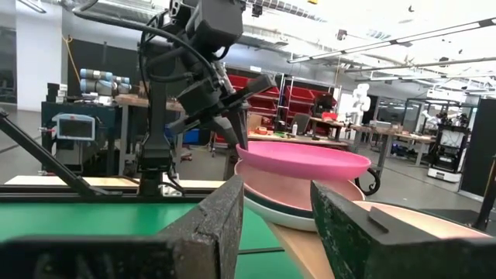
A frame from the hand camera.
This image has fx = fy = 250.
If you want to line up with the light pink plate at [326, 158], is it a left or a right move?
right
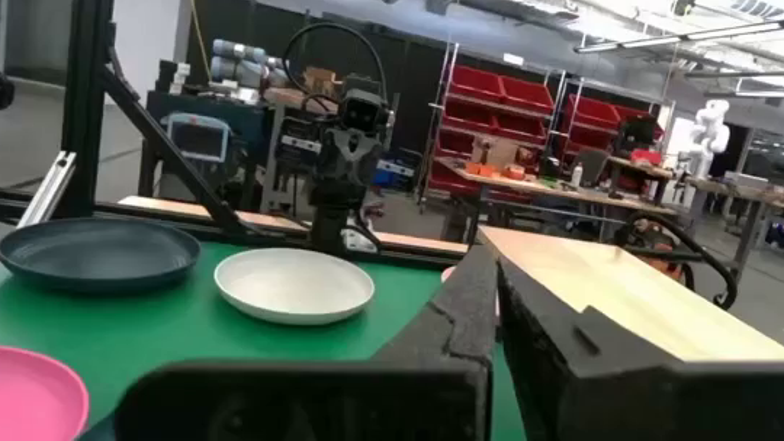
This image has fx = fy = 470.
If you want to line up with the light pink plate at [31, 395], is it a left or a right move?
left
